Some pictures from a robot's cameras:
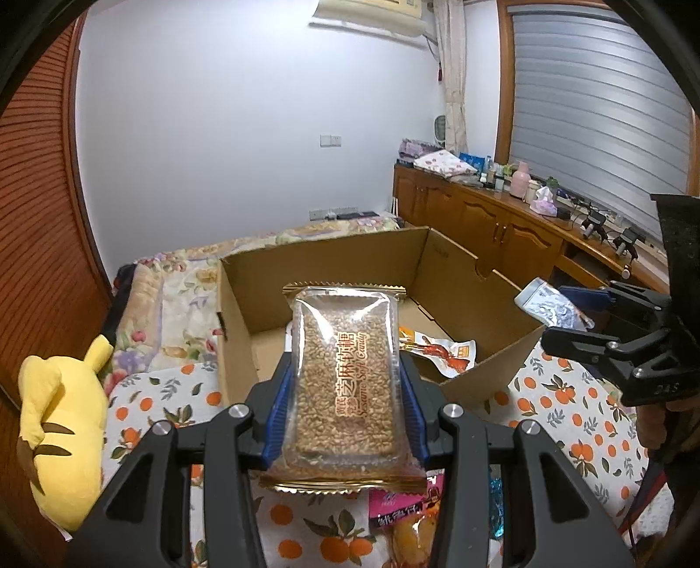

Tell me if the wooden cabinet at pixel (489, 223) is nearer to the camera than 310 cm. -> yes
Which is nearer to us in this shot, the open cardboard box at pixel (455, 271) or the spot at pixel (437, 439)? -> The spot at pixel (437, 439) is nearer.
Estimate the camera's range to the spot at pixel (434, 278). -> 39.6 cm from the camera.
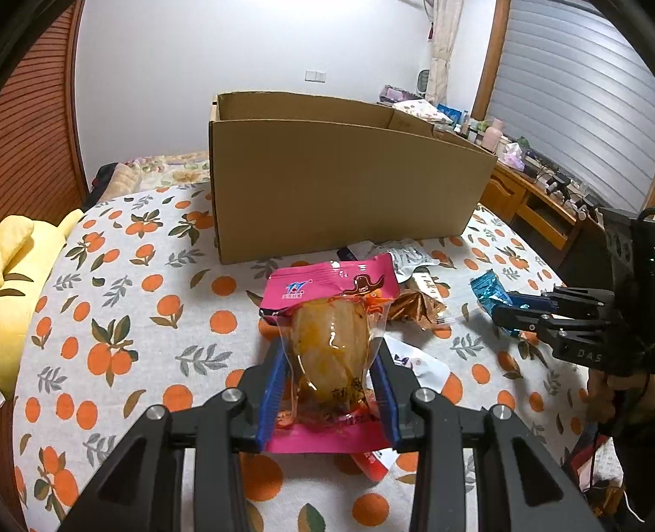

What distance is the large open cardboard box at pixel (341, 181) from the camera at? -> Its depth is about 20.3 cm.
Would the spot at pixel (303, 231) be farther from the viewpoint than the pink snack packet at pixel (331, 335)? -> yes
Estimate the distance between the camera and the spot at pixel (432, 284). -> The spot at pixel (432, 284) sits about 22.0 cm away.
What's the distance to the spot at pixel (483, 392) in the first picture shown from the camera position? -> Close to 23.9 cm.
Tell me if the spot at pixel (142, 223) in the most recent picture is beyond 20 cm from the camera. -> yes
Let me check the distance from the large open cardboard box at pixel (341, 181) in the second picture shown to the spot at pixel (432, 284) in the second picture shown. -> They're about 11.8 cm apart.
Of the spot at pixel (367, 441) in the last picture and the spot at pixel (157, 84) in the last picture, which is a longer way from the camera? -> Probably the spot at pixel (157, 84) in the last picture.
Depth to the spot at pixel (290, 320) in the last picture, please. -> 12.5 cm from the camera.
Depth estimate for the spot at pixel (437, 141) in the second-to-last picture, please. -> That's 205.1 cm.
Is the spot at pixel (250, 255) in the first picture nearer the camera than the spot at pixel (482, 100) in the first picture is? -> yes
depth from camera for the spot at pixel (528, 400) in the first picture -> Depth: 27.3 cm.
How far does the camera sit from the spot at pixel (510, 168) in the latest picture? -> The spot at pixel (510, 168) in the latest picture sits about 115.3 cm away.
